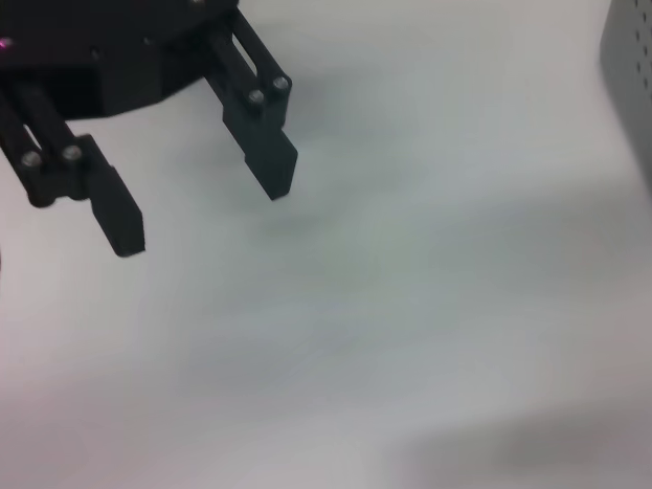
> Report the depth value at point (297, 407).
0.271 meters
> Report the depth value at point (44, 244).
0.333 meters
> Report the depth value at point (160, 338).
0.296 meters
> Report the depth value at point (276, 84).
0.210 meters
